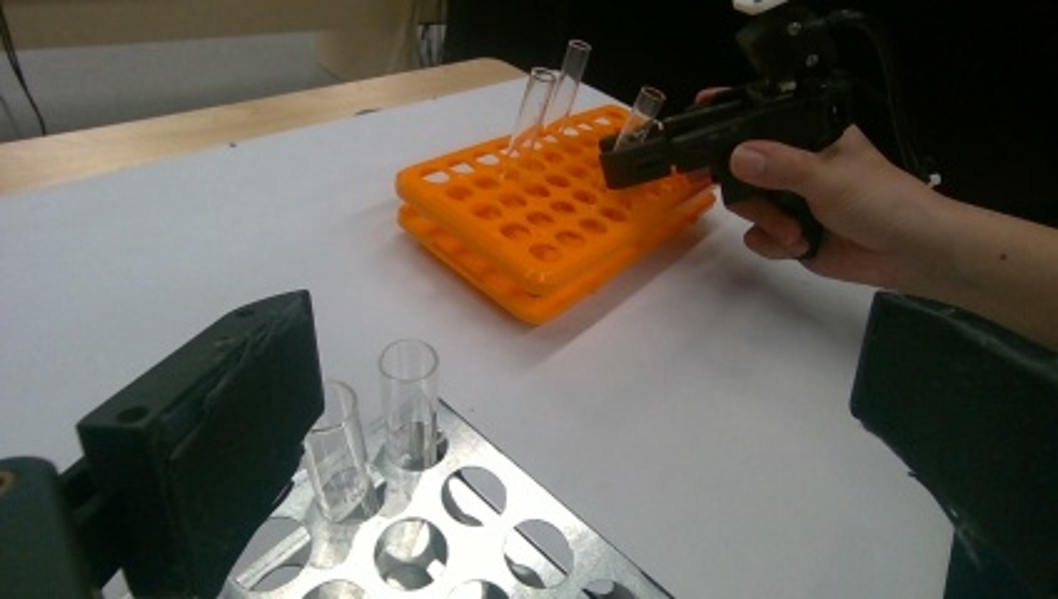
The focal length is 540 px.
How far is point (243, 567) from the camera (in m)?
0.129
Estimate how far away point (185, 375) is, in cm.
6.3
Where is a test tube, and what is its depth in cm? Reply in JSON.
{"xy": [410, 355], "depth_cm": 14.4}
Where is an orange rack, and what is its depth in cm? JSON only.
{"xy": [520, 218], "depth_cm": 31.1}
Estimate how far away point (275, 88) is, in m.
1.920
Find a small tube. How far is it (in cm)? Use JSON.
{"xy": [577, 48], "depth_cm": 35.3}
